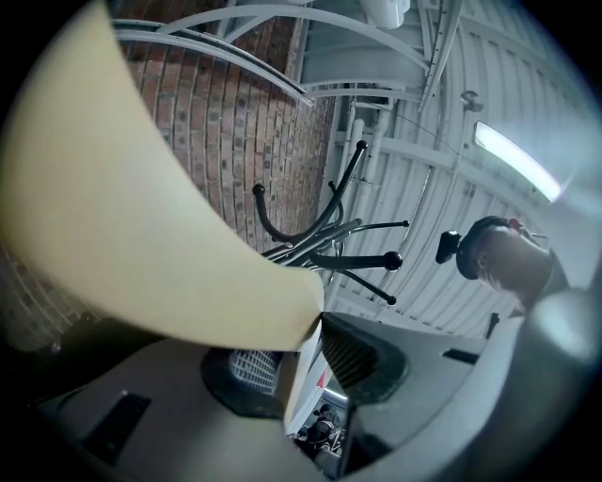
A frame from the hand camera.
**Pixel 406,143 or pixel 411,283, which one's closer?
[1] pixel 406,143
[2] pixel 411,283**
1

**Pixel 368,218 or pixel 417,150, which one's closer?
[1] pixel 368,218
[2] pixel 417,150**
2

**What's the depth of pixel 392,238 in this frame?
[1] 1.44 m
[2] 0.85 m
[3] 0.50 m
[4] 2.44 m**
1

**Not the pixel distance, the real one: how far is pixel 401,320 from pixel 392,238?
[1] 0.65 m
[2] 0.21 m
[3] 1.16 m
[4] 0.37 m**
3

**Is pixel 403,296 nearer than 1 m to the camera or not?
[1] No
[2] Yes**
1

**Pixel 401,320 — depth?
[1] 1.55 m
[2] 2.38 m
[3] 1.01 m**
1

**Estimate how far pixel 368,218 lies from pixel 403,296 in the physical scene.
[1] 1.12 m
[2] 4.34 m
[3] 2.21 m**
1

